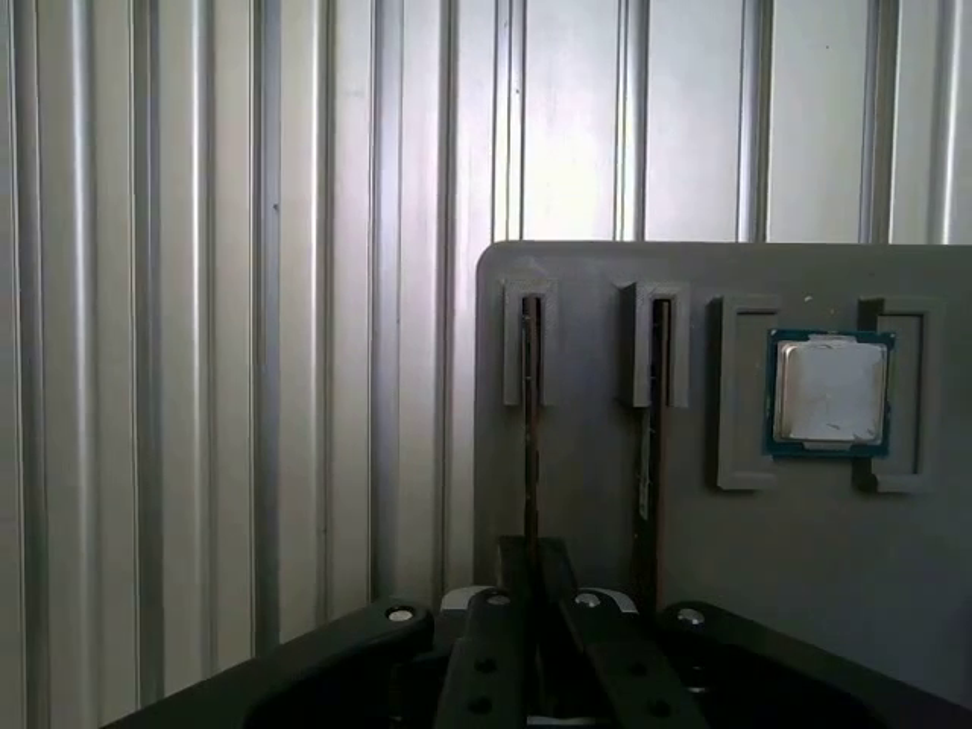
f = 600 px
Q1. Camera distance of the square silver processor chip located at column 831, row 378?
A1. roughly 17.3 cm

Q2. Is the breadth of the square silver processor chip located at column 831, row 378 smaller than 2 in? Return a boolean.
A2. true

